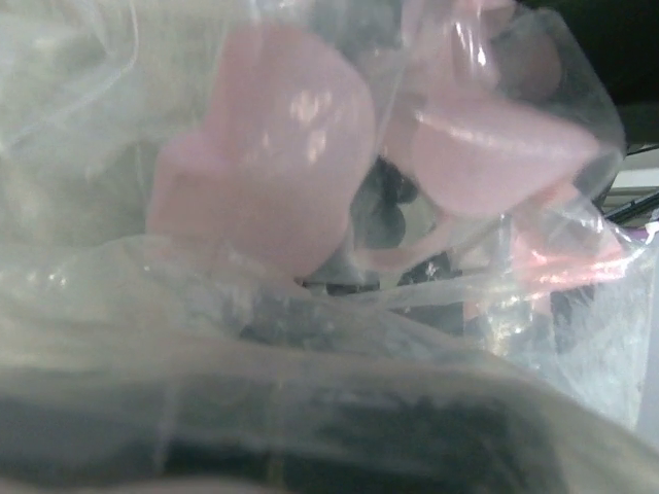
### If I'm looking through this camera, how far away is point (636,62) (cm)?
The camera is 7.9 cm from point (636,62).

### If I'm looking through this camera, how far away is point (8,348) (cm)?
The camera is 11.9 cm from point (8,348).

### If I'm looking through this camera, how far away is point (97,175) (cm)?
The camera is 12.7 cm from point (97,175).

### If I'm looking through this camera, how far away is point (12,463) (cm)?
The camera is 3.0 cm from point (12,463).

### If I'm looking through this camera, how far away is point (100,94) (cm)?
The camera is 12.7 cm from point (100,94).

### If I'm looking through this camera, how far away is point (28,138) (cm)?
The camera is 11.9 cm from point (28,138).

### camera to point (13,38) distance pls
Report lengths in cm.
11.2 cm.

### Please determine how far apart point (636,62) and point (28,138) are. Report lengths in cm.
Just about 14.3 cm.

